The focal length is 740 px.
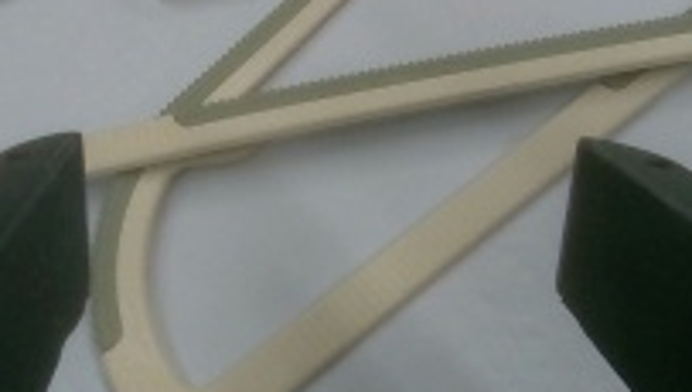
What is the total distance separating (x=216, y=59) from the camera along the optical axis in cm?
19.2

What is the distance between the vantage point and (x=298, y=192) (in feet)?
0.580

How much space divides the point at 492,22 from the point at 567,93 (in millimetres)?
28

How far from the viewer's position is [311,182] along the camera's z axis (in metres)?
0.178

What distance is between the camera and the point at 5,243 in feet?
0.229

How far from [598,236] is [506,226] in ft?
0.258

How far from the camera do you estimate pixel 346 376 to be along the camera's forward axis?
160 millimetres

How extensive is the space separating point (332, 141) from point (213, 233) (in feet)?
0.123

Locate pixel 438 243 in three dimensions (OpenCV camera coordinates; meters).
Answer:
(0.020, 0.010, 0.173)

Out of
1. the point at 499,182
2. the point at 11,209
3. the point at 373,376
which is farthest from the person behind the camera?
the point at 499,182

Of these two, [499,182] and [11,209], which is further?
[499,182]

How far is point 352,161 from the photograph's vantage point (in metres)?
0.181

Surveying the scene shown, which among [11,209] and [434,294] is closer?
[11,209]

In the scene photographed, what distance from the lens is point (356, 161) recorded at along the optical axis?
0.596 ft

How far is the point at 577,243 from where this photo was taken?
0.103m

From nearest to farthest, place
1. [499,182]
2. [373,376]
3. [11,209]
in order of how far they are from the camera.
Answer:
1. [11,209]
2. [373,376]
3. [499,182]

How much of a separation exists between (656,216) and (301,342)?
9.1 centimetres

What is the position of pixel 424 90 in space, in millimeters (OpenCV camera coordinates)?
(19, -26, 186)

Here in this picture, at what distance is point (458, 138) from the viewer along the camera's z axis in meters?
0.186

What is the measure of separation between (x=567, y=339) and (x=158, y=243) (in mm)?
92

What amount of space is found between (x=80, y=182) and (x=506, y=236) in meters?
0.109

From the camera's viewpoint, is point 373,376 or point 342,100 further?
point 342,100

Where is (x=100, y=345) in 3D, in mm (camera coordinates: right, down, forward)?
(-52, 32, 156)
